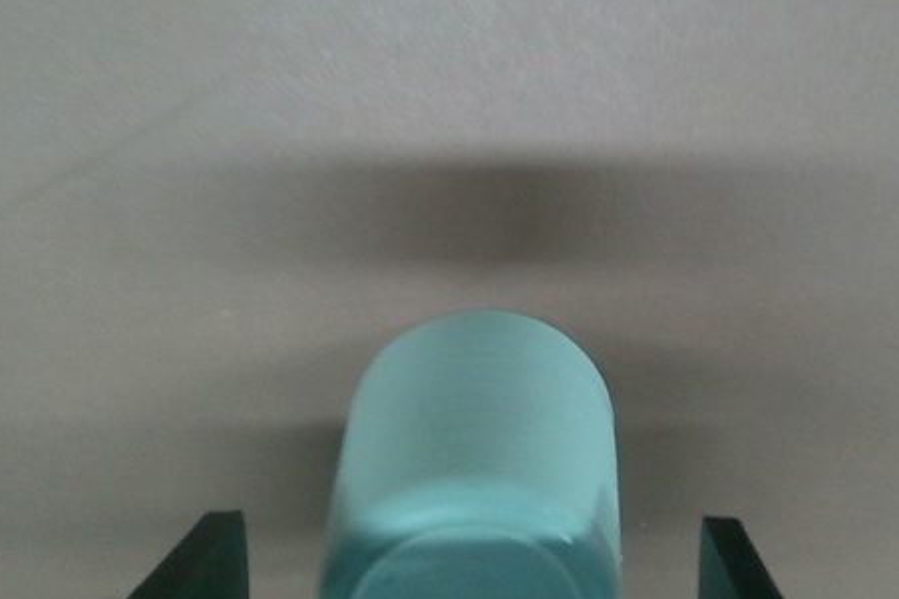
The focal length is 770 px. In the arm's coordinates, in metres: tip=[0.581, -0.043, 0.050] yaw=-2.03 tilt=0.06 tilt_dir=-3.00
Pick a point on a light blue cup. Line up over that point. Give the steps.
Light blue cup: at (472, 566)
Spot straight below the gripper: (481, 536)
Error right in the picture ≈ -0.001 m
Error up in the picture ≈ 0.009 m (as if seen from straight overhead; perspective puts the point's pixel below the landing spot)
Picture right, in the arm's axes = (cos(yaw), sin(yaw)) = (cos(-2.03), sin(-2.03)) = (-0.443, -0.896)
Picture up, in the arm's axes = (-sin(yaw), cos(yaw)) = (0.896, -0.443)
Move = error right * picture right + error up * picture up = -0.001 * (-0.443, -0.896) + 0.009 * (0.896, -0.443) = (0.009, -0.003) m
Target = tip + move = (0.581, -0.043) + (0.009, -0.003) = (0.590, -0.046) m
Distance to move = sqrt(0.009^2 + (-0.003)^2) = 0.009 m
Lined up already (within 0.02 m)? 0.009 < 0.02, so yes
